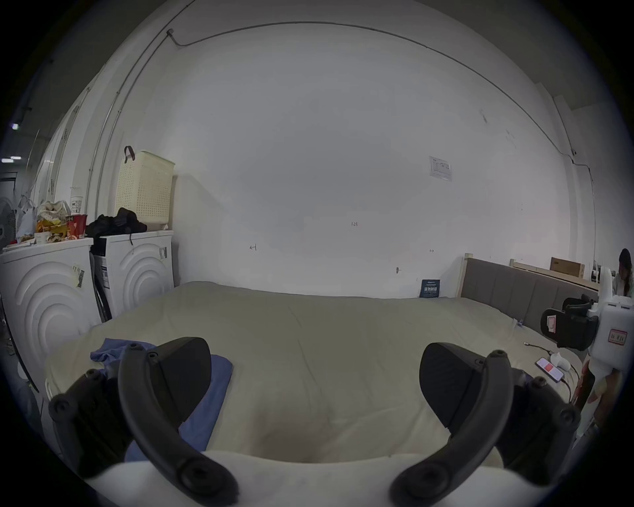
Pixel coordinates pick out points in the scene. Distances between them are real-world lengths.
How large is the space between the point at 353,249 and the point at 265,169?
2.565 feet

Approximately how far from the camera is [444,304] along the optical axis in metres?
1.006

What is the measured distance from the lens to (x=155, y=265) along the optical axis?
876 mm

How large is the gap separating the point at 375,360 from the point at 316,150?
1.196 m

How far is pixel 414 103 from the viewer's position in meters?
1.047

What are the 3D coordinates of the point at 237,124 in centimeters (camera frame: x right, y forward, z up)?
(-57.8, 106.7, 94.5)

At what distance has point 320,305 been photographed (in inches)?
38.96

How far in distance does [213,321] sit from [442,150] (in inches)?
72.15

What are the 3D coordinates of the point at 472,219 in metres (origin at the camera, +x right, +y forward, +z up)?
(1.267, 1.172, 0.281)

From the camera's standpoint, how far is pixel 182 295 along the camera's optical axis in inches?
33.08

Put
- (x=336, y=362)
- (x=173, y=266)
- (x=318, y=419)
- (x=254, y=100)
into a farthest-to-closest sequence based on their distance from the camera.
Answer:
(x=173, y=266) → (x=254, y=100) → (x=336, y=362) → (x=318, y=419)

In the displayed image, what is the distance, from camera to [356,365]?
49.8 centimetres

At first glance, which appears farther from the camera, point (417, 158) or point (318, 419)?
point (417, 158)

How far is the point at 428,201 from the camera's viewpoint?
1.157 m

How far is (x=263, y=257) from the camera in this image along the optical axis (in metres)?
1.187

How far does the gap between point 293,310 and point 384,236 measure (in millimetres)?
749

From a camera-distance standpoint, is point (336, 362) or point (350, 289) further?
point (350, 289)

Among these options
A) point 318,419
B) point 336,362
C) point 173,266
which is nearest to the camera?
point 318,419

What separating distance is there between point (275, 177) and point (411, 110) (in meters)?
1.194

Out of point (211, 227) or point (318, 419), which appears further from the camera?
point (211, 227)

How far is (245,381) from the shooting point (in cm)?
39.2

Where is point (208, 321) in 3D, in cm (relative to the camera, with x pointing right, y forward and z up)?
(-44.6, 65.3, -27.5)

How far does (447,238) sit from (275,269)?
1.274 meters
